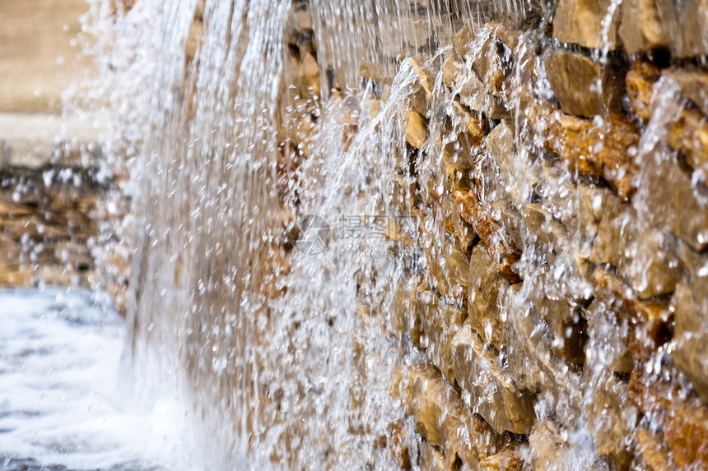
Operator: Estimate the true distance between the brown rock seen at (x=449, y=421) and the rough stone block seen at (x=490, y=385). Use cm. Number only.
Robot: 16.6
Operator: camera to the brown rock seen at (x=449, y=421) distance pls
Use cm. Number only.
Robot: 162.1
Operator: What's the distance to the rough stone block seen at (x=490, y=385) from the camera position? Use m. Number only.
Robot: 1.485
